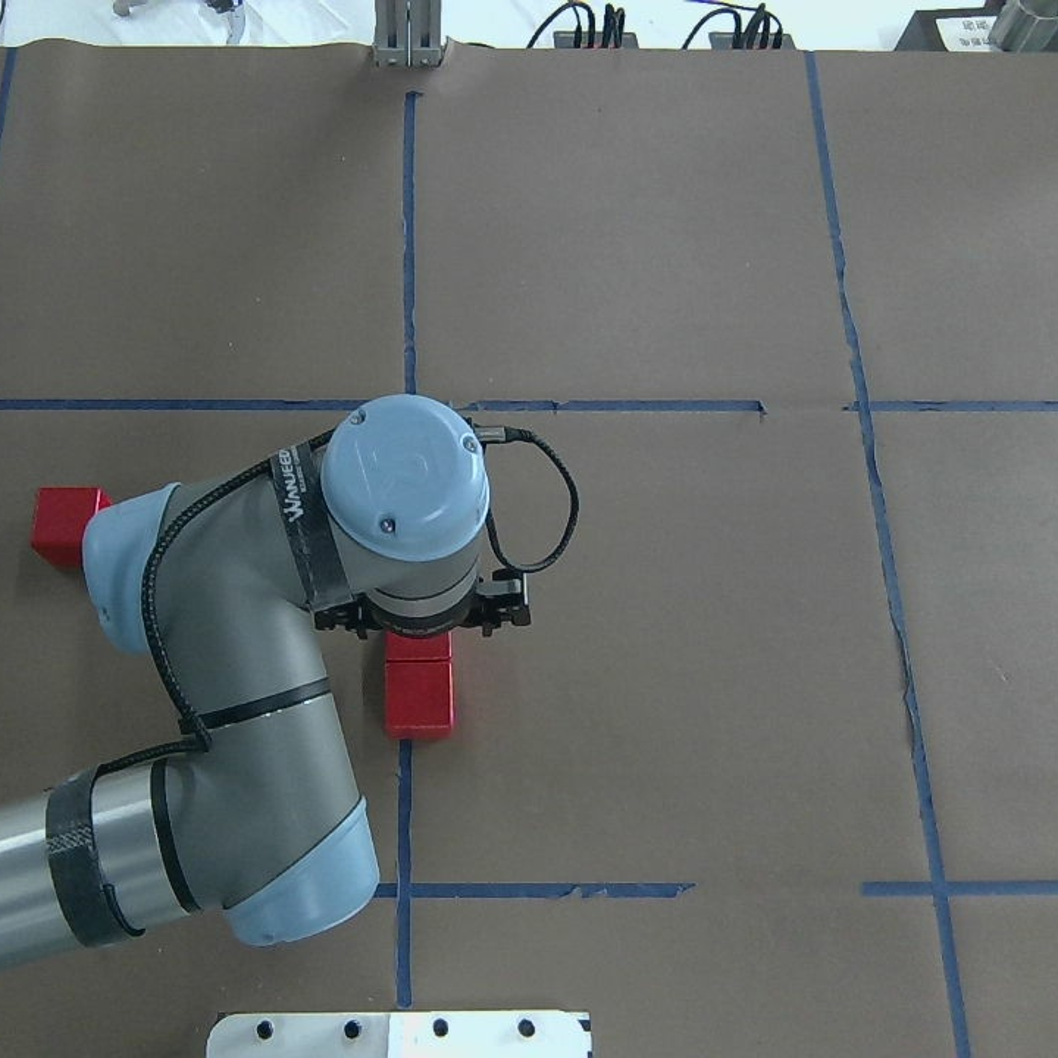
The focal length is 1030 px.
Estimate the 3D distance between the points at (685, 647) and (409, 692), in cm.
23.1
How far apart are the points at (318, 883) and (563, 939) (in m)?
0.342
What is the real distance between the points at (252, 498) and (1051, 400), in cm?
76.0
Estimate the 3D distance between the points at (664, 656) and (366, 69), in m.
0.646
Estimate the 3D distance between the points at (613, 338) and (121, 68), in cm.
56.3
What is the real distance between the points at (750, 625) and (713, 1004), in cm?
28.4
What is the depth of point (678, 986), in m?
0.734
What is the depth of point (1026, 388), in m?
0.902
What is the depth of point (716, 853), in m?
0.768
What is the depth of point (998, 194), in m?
0.978
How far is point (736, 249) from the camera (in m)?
0.961
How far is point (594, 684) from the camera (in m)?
0.814
